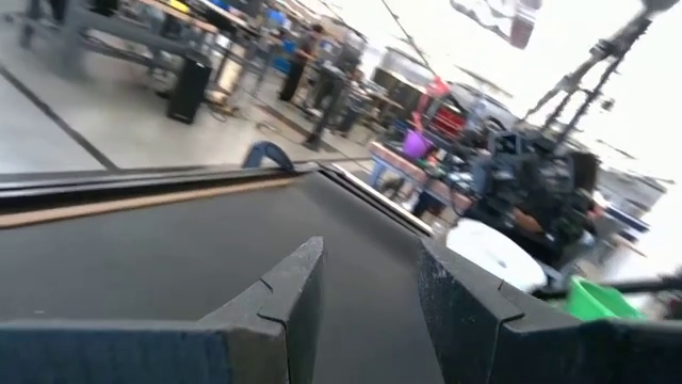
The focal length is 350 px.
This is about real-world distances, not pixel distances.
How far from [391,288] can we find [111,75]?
3.89 metres

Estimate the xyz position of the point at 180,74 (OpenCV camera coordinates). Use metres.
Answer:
(-1.462, -1.086, 3.078)

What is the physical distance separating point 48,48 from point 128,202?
12.827 feet

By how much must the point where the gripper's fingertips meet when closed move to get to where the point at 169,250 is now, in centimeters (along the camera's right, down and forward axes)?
(-19.1, 3.8, 24.9)

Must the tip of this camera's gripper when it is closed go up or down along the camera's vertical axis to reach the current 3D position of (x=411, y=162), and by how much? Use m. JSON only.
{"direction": "up", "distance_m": 0.197}

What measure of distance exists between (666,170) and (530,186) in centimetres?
452.9

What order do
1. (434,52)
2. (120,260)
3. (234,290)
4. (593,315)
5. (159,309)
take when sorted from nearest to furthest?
(159,309) → (120,260) → (234,290) → (593,315) → (434,52)

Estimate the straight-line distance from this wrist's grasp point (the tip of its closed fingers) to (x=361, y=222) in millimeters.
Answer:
570

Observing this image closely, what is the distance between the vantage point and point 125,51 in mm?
3200

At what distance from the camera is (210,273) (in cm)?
35.7

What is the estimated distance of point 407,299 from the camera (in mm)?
512

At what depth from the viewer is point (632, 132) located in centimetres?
380.6

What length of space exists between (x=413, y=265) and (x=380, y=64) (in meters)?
4.66

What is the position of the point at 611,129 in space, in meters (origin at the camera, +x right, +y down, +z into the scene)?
(3.084, -0.753, 3.924)

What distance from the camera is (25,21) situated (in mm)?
2863

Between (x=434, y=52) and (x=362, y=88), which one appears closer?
(x=434, y=52)

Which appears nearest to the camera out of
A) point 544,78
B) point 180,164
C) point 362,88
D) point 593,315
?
point 593,315

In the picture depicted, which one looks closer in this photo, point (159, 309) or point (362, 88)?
point (159, 309)

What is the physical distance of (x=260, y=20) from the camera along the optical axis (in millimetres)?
4296

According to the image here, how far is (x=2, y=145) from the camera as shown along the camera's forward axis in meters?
1.72

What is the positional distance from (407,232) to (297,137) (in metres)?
4.06

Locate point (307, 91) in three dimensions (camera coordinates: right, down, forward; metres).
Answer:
(-0.539, -1.561, 5.188)

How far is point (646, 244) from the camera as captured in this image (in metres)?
3.29

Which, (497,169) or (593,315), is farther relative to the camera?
(497,169)

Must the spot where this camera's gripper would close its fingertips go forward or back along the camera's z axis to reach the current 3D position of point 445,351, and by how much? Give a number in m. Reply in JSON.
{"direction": "back", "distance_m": 0.026}

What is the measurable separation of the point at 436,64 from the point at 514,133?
439.8cm

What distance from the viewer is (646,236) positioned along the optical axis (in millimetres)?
3298
